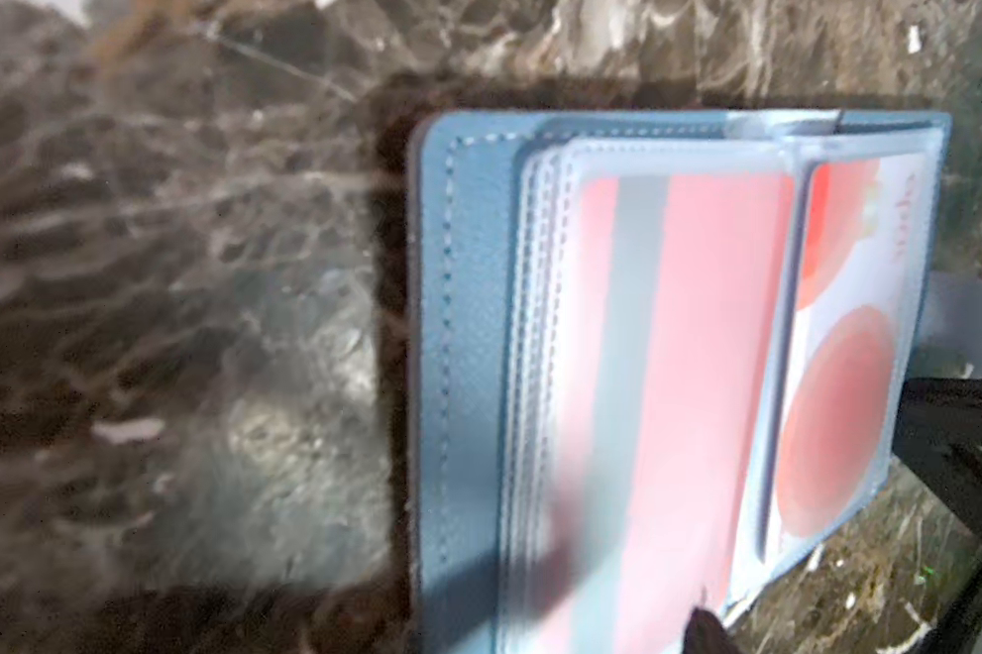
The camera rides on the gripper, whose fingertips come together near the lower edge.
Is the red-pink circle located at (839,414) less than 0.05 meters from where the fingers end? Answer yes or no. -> No.
